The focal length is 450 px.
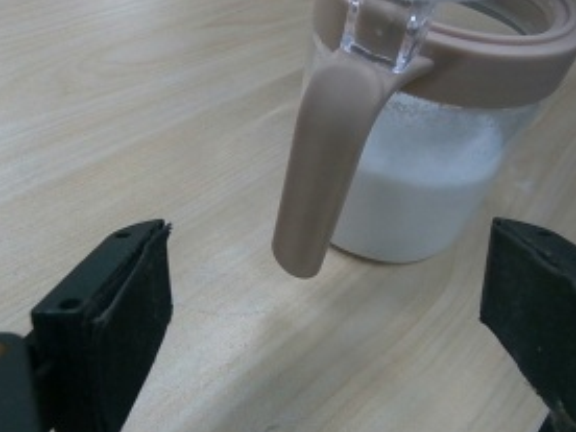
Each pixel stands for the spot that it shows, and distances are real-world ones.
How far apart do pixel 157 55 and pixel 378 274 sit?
178mm

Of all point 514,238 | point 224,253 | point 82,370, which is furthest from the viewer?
point 224,253

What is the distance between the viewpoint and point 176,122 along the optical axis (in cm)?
22.2

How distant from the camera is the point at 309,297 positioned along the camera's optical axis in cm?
16.6

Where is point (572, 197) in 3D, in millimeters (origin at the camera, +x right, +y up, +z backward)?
(140, 9, -220)

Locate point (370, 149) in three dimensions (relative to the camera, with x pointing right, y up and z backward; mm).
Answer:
(26, 21, -140)

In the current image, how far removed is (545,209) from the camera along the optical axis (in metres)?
0.212

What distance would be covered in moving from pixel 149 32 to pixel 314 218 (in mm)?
207

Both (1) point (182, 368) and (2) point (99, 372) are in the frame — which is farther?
(1) point (182, 368)

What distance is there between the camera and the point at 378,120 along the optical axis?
0.432 feet

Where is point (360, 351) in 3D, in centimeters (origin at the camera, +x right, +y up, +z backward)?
(2.5, -4.6, -15.4)

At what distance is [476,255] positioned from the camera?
0.188 metres

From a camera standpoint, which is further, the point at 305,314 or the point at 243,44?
the point at 243,44

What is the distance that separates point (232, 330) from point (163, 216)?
0.190ft

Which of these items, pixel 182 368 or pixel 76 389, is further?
pixel 182 368

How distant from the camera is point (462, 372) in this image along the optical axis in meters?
0.154

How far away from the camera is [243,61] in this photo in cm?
26.4

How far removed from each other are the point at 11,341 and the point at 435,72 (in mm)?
105

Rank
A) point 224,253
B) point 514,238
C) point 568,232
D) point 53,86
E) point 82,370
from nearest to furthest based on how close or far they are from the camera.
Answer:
1. point 82,370
2. point 514,238
3. point 224,253
4. point 568,232
5. point 53,86

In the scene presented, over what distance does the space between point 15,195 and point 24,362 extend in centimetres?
14.2

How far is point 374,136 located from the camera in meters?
0.136

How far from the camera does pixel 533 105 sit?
12.7 cm
